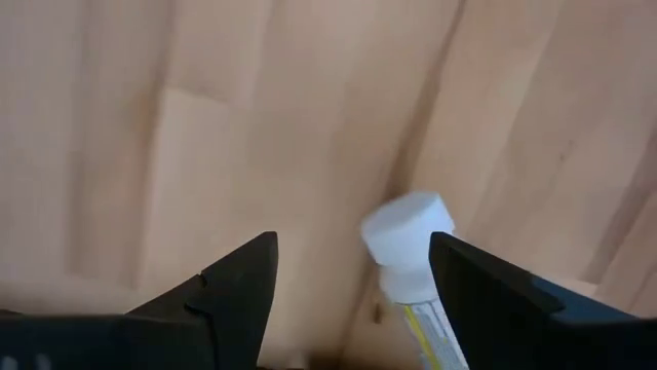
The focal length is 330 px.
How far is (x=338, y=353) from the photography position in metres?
0.22

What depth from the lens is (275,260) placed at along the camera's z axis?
0.10 metres

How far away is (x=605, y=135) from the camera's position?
0.18 metres

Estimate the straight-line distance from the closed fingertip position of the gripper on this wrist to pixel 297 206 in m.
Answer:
0.09

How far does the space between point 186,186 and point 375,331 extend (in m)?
0.15

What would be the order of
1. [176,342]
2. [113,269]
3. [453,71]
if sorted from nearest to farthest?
[176,342], [453,71], [113,269]

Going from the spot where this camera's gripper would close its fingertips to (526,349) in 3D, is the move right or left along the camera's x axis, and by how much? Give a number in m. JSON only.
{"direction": "right", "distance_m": 0.028}

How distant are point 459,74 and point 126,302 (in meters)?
0.24

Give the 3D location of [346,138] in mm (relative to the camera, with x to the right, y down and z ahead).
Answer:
(11, -26, 182)

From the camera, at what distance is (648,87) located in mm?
174

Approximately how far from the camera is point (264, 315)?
9.1cm

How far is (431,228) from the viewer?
0.523ft

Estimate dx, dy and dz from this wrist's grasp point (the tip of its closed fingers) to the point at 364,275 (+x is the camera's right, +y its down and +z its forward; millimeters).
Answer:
(14, 36, 95)

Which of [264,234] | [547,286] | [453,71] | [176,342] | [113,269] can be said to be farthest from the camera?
[113,269]

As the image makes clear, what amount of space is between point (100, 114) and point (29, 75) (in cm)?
3.9

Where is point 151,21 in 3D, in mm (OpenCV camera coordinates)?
(-88, -83, 166)

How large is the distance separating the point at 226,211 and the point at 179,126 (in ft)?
0.17

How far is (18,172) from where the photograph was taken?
0.19 m

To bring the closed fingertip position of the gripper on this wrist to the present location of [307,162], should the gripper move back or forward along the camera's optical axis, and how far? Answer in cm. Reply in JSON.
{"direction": "forward", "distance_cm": 7.6}

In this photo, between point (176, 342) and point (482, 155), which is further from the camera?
point (482, 155)

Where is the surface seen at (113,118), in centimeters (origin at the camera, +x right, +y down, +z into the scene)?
(-11.5, -3.7, 17.9)

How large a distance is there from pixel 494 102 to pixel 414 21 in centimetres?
6.0

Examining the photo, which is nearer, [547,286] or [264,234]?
[547,286]

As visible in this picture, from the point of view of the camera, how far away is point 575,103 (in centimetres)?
17.6

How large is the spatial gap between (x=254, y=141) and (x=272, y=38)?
2.11 inches

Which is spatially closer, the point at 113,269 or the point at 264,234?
the point at 264,234

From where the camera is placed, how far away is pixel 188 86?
0.573 feet
